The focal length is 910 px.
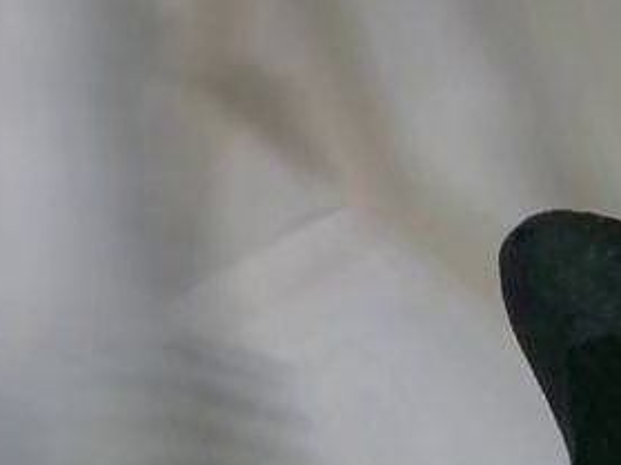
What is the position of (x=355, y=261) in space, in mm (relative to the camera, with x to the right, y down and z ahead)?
(14, 9, 305)

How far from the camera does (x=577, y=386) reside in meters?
0.090

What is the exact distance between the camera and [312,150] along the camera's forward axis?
12.06 inches

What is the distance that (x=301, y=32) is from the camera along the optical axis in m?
0.324

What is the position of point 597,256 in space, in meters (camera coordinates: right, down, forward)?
(0.026, 0.002, 0.090)

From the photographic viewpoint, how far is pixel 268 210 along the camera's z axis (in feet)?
1.066

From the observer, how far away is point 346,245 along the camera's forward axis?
0.303m

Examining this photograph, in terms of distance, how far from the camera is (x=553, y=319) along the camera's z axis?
9.4cm

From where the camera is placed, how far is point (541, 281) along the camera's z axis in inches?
3.79

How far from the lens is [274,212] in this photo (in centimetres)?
32.2

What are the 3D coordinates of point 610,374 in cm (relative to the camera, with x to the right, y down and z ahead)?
(2.6, 1.2, 8.4)

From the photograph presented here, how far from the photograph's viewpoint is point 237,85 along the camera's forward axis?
1.118 ft
